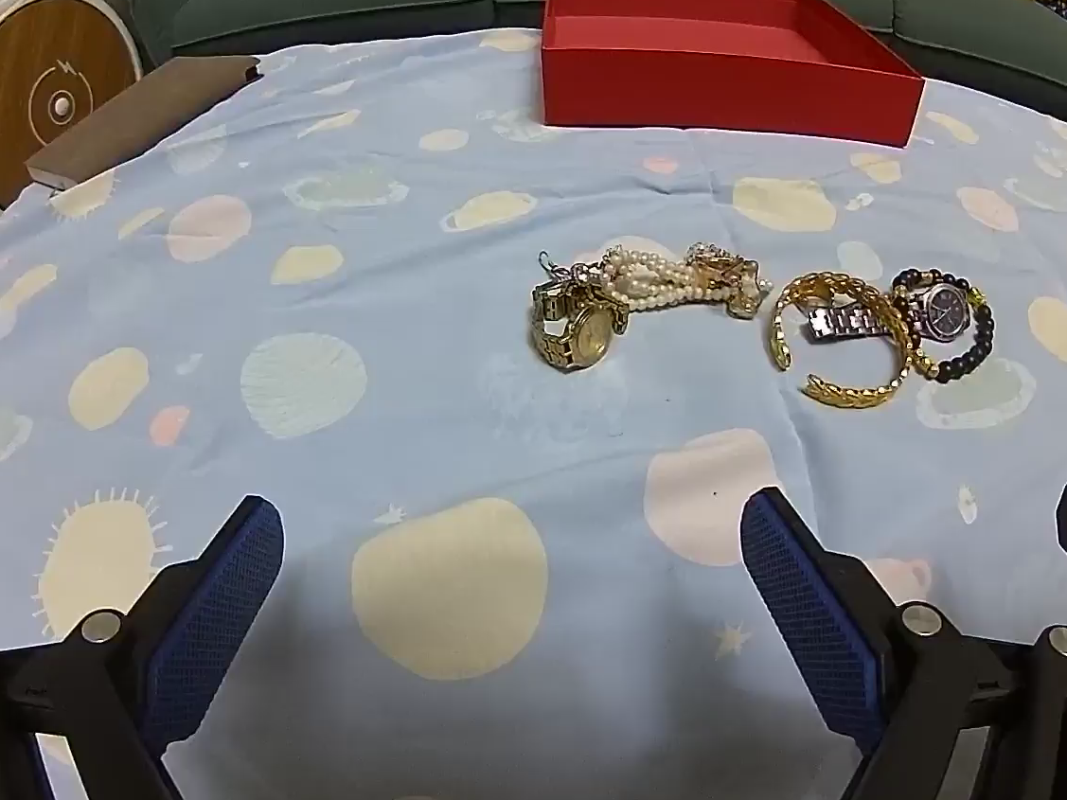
distance camera to the red box seen at <826, 73> = 279 millimetres
the gold watch seen at <589, 316> width (real) = 33 millimetres
the light blue patterned cloth seen at <515, 692> camera range = 131 millimetres
